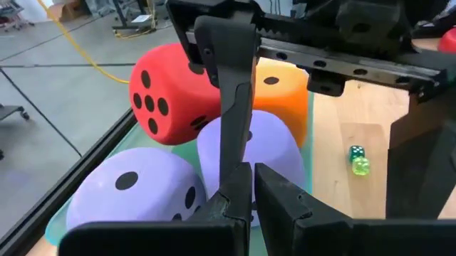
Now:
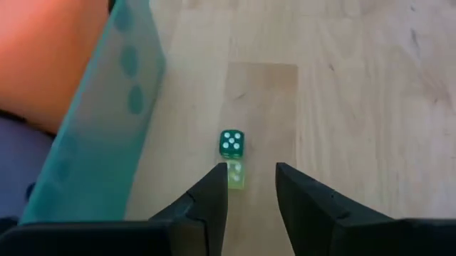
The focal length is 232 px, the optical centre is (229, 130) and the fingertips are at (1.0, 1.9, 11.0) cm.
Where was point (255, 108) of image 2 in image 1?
[362, 141]
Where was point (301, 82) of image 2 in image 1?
[385, 132]
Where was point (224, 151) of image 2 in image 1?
[354, 154]
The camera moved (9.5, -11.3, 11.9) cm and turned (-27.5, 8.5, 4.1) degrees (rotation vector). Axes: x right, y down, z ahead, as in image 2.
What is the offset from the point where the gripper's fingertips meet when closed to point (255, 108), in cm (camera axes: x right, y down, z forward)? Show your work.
Same point in image 1: (362, 141)
Lens distortion: small
With the camera's turn undone = (362, 141) rotated by (27.5, -8.5, -4.1) degrees = (327, 17)
Disparity in y = 17 − 108 = -91 px
Pixels from centre = 17 − 130 = -113 px
Depth = (focal length × move down − pixels from centre × move ahead) ÷ disparity = (232 × (-11.3) − (-113) × 11.9) ÷ (-91) = (-2621.6 − (-1344.7)) ÷ (-91) = -1276.9 ÷ (-91) = 14.0 cm
Right of the camera = (x − centre x) × depth ÷ focal length = (255 − 229) × 14.0 ÷ 232 = 1.6 cm
Down from the camera = (y − centre y) × depth ÷ focal length = (108 − 130) × 14.0 ÷ 232 = -1.3 cm
Offset = (right, down, depth) − fingertips = (1.6, -1.3, 14.0) − (1.0, 1.9, 11.0) = (0.6, -3.2, 3.0) cm
Between the fingers? no
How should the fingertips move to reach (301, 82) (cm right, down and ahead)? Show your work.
Same point in image 1: (385, 132)
Lens distortion: small
With the camera's turn undone = (385, 132) rotated by (27.5, -8.5, -4.1) degrees = (350, 6)
Disparity in y = 6 − 82 = -76 px
Pixels from centre = 6 − 130 = -124 px
Depth = (focal length × move down − pixels from centre × move ahead) ÷ disparity = (232 × (-11.3) − (-124) × 11.9) ÷ (-76) = (-2621.6 − (-1475.6)) ÷ (-76) = -1146 ÷ (-76) = 15.1 cm
Right of the camera = (x − centre x) × depth ÷ focal length = (301 − 229) × 15.1 ÷ 232 = 4.7 cm
Down from the camera = (y − centre y) × depth ÷ focal length = (82 − 130) × 15.1 ÷ 232 = -3.1 cm
Offset = (right, down, depth) − fingertips = (4.7, -3.1, 15.1) − (1.0, 1.9, 11.0) = (3.7, -5.0, 4.1) cm
Between the fingers? no
